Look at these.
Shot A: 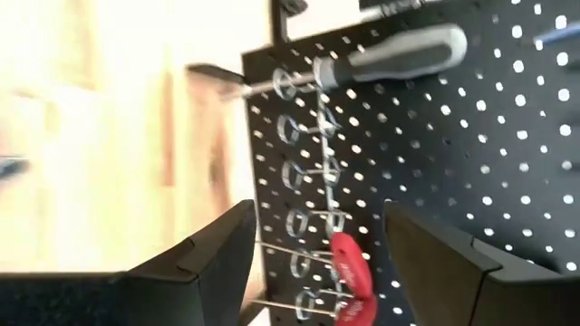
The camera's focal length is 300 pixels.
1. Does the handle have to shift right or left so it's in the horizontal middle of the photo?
left
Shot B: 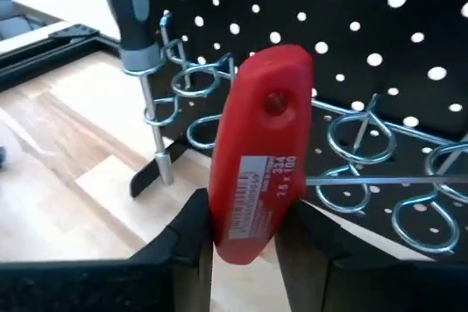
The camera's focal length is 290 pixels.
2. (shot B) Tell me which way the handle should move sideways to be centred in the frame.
right
